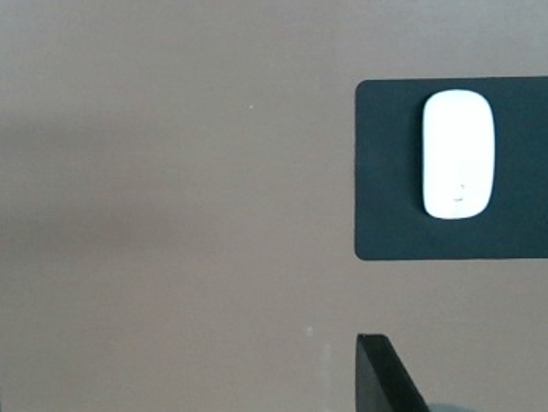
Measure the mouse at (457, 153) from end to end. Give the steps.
Physical size ≈ 11.2 cm
Opposite edges: (457, 90), (457, 218)
Size in pixels = 218 - 90 = 128 px
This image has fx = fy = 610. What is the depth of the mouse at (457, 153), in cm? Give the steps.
Depth = focal length * physical size / size in pixels = 610 * 11.2 / 128 = 53.4 cm
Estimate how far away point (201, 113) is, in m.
0.53
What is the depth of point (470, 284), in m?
0.55
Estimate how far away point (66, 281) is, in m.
0.56
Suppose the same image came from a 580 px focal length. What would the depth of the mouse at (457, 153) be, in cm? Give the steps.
Depth = focal length * physical size / size in pixels = 580 * 11.2 / 128 = 50.8 cm
